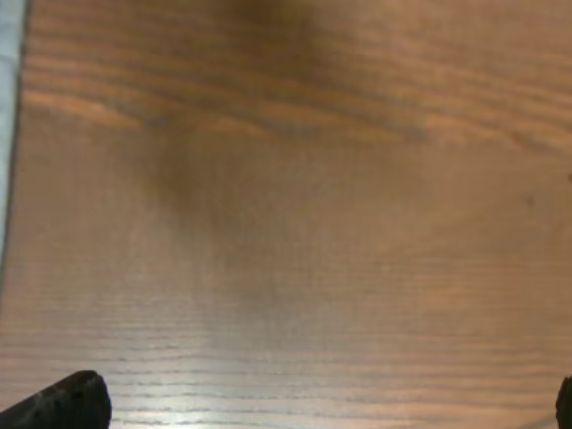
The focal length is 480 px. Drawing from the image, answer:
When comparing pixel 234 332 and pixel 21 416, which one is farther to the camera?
pixel 234 332

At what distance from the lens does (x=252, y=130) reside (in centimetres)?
29.3

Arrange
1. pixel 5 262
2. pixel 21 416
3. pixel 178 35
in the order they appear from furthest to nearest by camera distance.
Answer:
pixel 178 35 → pixel 5 262 → pixel 21 416

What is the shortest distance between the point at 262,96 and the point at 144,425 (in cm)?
20.1

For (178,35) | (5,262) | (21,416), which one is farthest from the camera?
(178,35)

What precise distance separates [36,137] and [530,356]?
332 millimetres

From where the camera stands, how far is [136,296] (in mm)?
276

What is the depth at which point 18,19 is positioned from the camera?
28.1cm

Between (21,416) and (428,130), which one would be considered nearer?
(21,416)

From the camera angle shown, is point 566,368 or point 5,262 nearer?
point 5,262

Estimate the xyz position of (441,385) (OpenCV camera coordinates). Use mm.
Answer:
(100, 110, 295)

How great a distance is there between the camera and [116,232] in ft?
0.911

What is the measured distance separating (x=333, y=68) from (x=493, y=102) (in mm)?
114

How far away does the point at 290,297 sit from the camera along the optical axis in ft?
0.941

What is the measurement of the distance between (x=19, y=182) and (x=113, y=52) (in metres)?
0.089

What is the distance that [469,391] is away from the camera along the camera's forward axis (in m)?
0.297

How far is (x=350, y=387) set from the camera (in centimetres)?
28.7

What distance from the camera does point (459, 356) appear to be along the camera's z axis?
0.298 metres

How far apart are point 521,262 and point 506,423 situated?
4.25 inches

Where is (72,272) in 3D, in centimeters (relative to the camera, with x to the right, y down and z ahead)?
(-11.5, 3.2, 27.3)

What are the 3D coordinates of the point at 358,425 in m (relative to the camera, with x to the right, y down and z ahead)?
(0.044, 0.129, 0.286)

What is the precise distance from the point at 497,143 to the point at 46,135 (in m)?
0.278

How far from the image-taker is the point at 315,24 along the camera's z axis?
0.997 feet
